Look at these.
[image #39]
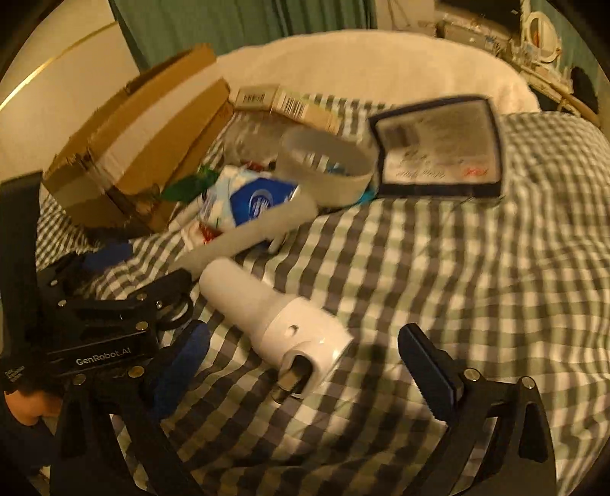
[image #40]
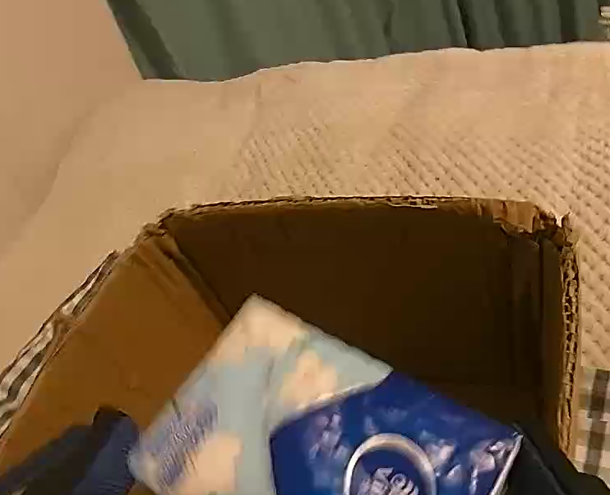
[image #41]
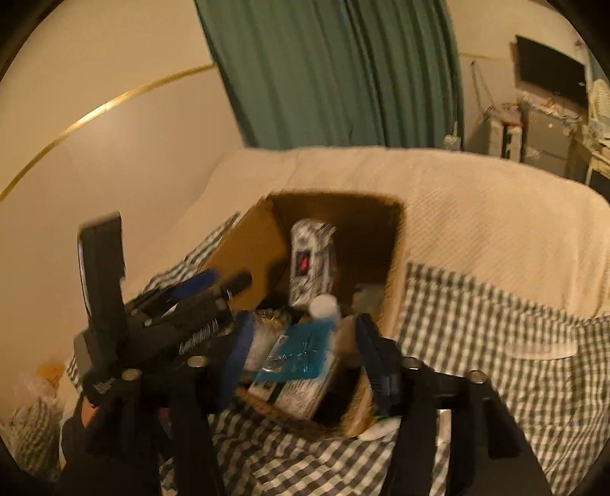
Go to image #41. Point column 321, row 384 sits 0.213 meters from the camera.
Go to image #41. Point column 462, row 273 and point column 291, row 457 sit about 0.346 meters from each other.
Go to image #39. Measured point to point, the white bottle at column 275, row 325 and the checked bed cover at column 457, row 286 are 0.116 meters apart.
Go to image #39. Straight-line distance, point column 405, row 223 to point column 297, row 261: 0.079 meters.
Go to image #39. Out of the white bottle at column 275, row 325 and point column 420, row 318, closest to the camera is the white bottle at column 275, row 325.
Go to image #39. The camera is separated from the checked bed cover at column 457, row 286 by 0.129 meters.
